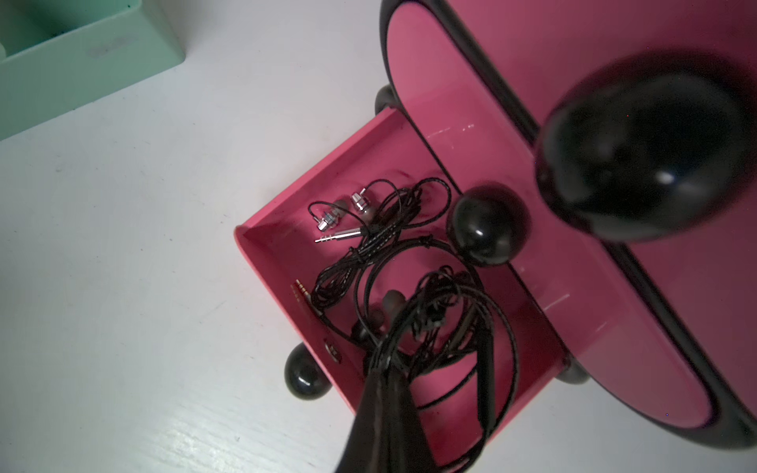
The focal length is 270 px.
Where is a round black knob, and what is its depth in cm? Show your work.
Position in the image: (308, 383)
Opposite edges: (289, 356), (318, 398)
Apparent size = √((318 - 289)² + (398 - 356)²) = 51 px
True size ≈ 2.7 cm
Distance from the camera = focal length · true size / apparent size = 270 · 2.7 / 51 = 14.3 cm
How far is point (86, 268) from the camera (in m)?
0.179
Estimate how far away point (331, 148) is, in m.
0.205
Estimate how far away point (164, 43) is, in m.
0.191
